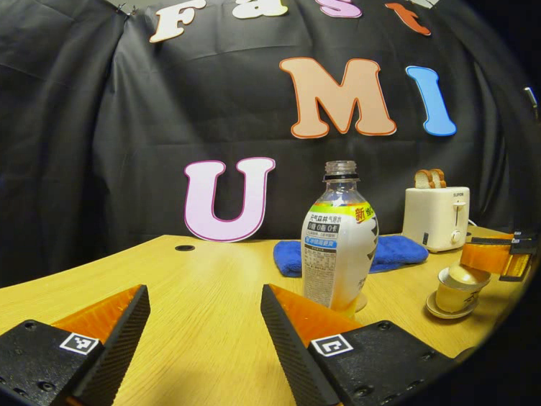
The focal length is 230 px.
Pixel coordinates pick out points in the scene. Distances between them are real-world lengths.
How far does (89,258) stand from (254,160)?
2.472 feet

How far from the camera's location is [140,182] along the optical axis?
29.84 inches

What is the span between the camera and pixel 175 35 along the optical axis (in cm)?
71.5

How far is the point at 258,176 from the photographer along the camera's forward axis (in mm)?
774

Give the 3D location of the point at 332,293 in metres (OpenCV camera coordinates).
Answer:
(0.053, 0.080, 0.167)

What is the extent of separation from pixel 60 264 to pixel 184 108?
819 mm

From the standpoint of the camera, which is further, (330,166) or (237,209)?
(237,209)

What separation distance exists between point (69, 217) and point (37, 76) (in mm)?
618

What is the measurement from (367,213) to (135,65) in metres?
1.104

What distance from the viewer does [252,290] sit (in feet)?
1.236

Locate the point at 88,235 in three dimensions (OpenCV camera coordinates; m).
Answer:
(-0.659, 0.154, 0.649)

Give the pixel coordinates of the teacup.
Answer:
[447, 297]

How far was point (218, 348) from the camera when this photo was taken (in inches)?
8.08

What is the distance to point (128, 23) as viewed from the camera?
710 millimetres

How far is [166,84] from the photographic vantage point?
756 millimetres

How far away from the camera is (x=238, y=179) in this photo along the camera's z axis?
2.594ft

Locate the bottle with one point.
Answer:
(339, 242)

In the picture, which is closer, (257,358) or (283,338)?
(283,338)

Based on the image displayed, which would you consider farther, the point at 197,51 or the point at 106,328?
the point at 197,51
